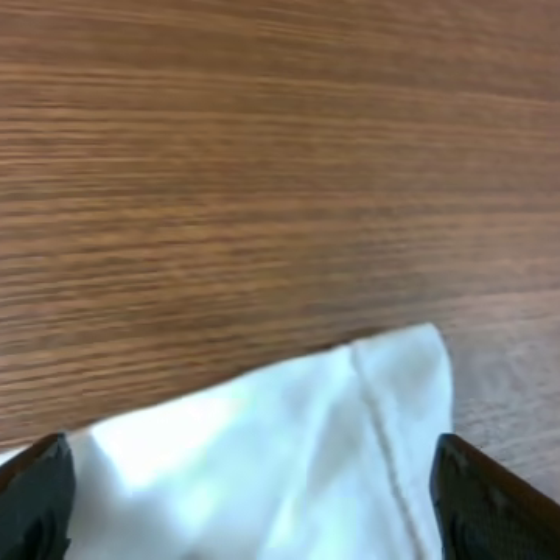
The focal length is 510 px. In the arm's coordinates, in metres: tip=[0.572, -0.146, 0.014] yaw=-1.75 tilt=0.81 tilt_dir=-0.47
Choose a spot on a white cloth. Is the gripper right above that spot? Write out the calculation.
White cloth: pixel (265, 469)
Spot straight below the gripper: (226, 457)
Error right in the picture ≈ 0.010 m
Error up in the picture ≈ -0.002 m
Picture right, in the arm's axes = (cos(yaw), sin(yaw)) = (cos(-1.75), sin(-1.75)) = (-0.178, -0.984)
Picture up, in the arm's axes = (-sin(yaw), cos(yaw)) = (0.984, -0.178)
Move = error right × picture right + error up × picture up = 0.010 × (-0.178, -0.984) + (-0.002) × (0.984, -0.178) = (-0.004, -0.009) m
Goal = tip + move = (0.572, -0.146) + (-0.004, -0.009) = (0.568, -0.155) m
Distance to move = √((-0.004)² + (-0.009)²) = 0.010 m
Lined up (within 0.02 m)? 0.010 < 0.02, so yes
